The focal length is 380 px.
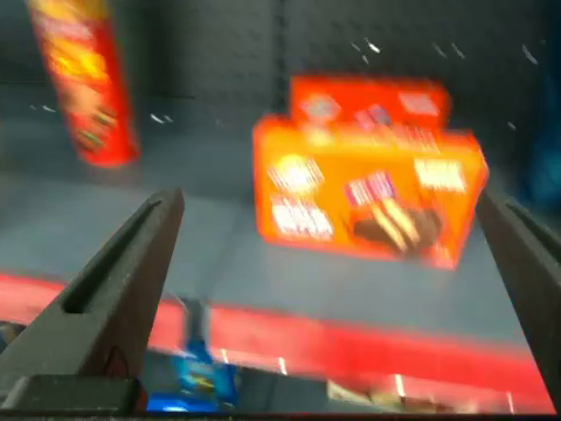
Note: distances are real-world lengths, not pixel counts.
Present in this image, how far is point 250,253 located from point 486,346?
0.653 feet

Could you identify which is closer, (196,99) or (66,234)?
(66,234)

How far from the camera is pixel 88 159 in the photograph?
471 millimetres

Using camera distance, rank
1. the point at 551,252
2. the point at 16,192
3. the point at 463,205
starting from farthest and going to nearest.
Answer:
the point at 16,192, the point at 463,205, the point at 551,252

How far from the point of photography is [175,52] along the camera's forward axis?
53.4 cm

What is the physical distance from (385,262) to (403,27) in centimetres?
31.0

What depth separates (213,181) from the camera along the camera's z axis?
434mm

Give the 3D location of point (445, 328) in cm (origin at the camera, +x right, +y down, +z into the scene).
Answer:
(12.2, 8.7, 27.3)

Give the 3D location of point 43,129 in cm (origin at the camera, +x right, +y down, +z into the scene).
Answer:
(-31.9, -11.0, 53.5)

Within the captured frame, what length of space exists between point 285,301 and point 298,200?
8.5 centimetres

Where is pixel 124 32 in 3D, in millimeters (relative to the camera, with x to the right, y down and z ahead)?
(-210, -241, 527)

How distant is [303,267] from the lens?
326 millimetres

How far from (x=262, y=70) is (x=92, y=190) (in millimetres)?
266

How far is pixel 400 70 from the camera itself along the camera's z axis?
493 mm

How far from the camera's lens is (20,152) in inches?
19.22

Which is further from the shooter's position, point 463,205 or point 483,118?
point 483,118

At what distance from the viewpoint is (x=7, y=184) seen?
1.430 ft

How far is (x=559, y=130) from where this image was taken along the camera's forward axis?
1.189 feet

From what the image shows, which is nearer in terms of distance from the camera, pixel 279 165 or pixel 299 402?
pixel 279 165

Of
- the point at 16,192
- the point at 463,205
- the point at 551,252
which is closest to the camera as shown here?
the point at 551,252

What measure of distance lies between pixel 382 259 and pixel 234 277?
0.129m

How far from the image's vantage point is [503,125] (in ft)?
1.659

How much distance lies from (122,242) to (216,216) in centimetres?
28.7
